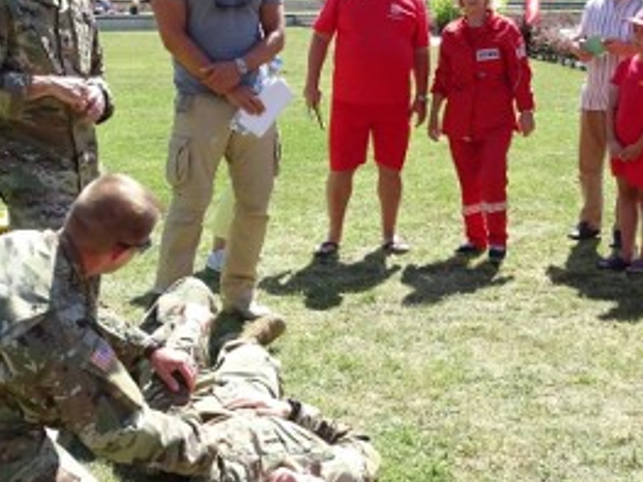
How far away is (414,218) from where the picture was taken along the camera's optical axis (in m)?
7.78

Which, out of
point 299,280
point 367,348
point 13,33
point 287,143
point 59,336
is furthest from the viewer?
point 287,143

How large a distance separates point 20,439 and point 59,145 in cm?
150

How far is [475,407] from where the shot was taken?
452 cm

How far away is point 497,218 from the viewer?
22.2ft

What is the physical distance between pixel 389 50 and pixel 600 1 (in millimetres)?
1395

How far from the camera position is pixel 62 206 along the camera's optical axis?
4362mm

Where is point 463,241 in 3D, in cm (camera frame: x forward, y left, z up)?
(718, -96, 0)

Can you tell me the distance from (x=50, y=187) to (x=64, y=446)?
102 cm

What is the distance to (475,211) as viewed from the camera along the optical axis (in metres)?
6.87

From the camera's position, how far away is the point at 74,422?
2.99m

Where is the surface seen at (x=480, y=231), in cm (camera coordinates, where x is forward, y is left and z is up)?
(691, -104, 6)

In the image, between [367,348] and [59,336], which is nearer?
[59,336]

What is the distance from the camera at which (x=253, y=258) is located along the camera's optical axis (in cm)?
557

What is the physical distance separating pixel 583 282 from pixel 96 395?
12.8 feet

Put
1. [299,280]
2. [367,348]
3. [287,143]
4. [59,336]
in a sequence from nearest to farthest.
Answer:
[59,336]
[367,348]
[299,280]
[287,143]

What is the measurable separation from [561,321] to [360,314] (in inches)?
41.8

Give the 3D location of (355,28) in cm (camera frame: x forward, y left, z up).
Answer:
(665, -22, 132)

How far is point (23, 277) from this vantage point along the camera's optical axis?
9.95ft

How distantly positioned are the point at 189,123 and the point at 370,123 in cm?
166

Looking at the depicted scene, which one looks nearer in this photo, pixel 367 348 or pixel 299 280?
pixel 367 348

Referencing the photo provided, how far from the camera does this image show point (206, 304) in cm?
439

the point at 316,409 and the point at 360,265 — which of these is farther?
the point at 360,265
